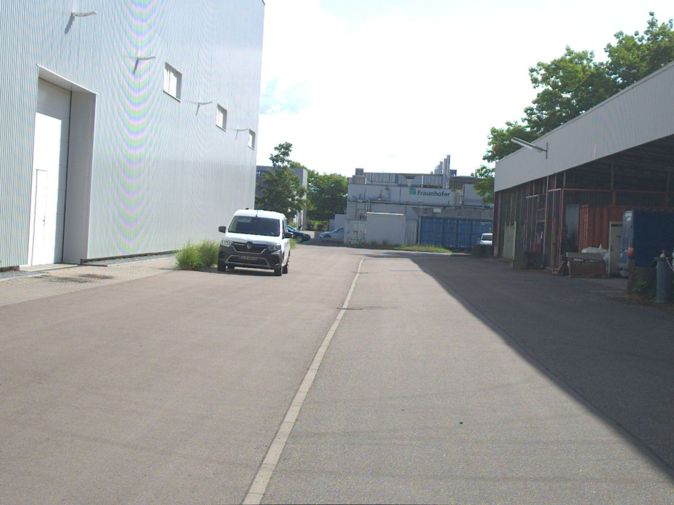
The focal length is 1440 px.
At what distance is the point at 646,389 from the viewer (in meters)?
14.2

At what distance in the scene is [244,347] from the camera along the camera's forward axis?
56.6 feet

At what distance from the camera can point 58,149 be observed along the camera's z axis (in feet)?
114

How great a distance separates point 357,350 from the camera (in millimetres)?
17959

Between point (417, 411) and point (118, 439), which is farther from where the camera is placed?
point (417, 411)

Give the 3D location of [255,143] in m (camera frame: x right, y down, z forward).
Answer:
(-4.41, -5.82, 77.57)

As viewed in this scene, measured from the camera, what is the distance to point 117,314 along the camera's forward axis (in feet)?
68.3

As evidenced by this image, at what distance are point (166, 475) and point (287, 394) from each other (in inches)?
174

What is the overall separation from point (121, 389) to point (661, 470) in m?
5.11

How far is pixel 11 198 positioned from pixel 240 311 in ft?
21.3

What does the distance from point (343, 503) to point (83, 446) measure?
219cm

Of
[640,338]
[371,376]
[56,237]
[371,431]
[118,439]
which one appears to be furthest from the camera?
[56,237]

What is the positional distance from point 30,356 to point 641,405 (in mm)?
6070

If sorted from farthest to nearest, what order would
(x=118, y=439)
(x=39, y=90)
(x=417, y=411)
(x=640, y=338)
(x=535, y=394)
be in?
(x=39, y=90)
(x=640, y=338)
(x=535, y=394)
(x=417, y=411)
(x=118, y=439)

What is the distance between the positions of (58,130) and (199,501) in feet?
90.1

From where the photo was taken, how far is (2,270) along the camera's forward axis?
2813 centimetres

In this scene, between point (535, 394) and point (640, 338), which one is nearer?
point (535, 394)

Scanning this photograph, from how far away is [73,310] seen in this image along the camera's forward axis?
21.0 metres

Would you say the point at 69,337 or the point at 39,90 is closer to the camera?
the point at 69,337

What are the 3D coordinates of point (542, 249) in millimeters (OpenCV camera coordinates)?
(9632, -139, 67750)

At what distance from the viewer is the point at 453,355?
694 inches

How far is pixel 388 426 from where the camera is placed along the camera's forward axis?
449 inches

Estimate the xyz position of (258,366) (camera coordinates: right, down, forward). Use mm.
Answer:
(-834, 1202, 15327)
